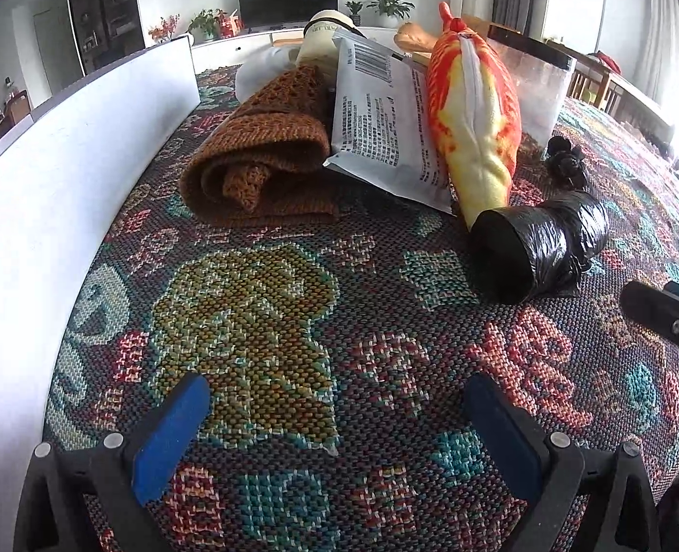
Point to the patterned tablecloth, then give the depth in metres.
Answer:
(243, 324), 0.124 metres

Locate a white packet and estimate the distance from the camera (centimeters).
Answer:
[379,119], 14.9 centimeters

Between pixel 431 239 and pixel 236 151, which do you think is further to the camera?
pixel 431 239

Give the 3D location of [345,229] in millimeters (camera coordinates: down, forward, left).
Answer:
(-25, 160, -3)

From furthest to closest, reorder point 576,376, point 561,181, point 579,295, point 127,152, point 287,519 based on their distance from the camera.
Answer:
point 561,181 → point 127,152 → point 579,295 → point 576,376 → point 287,519

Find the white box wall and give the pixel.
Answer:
(39, 188)

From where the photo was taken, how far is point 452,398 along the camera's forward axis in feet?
0.343

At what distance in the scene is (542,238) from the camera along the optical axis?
11.0 centimetres

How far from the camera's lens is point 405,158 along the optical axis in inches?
5.98

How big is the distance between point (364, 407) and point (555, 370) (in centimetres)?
9.2

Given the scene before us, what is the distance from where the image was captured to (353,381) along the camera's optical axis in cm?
11.0

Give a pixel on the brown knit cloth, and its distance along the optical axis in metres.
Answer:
(258,159), 0.135 metres

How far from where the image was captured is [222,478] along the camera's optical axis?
84 mm

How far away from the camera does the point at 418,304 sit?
13.1 cm

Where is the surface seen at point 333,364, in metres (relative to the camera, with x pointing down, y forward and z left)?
(0.035, 0.114, 0.002)

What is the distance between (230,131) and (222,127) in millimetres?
18

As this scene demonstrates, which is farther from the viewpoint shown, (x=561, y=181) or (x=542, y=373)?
(x=561, y=181)

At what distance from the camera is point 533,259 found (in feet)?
0.348

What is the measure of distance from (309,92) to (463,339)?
6.38 inches

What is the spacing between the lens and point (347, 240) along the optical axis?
0.155 meters

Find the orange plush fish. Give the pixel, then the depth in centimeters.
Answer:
[474, 115], 12.6 centimeters

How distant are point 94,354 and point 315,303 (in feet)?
0.387
